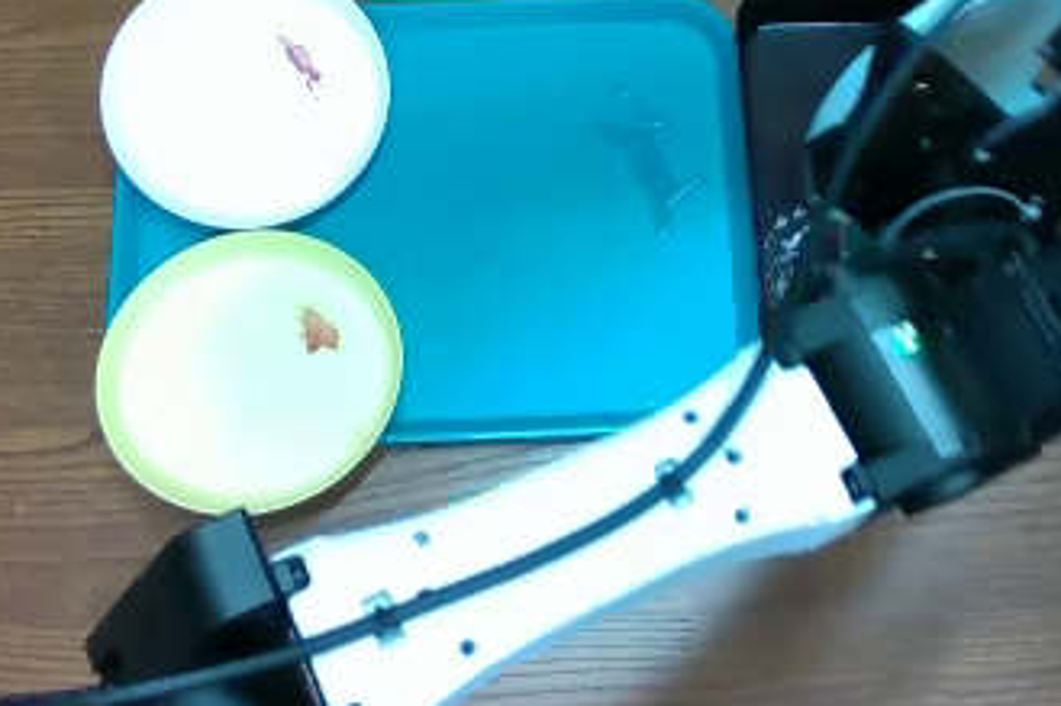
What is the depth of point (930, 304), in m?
0.482
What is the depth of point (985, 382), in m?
0.474
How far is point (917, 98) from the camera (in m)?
0.566
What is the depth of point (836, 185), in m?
0.592
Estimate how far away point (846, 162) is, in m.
0.582
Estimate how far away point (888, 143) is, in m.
0.576
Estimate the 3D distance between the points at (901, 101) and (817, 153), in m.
0.041
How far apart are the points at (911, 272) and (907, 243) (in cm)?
8.6
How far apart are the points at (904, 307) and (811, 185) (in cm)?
12.2
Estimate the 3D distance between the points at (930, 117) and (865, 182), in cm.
4.0
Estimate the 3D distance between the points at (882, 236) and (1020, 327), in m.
0.097
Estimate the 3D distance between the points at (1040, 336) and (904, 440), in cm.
7.2
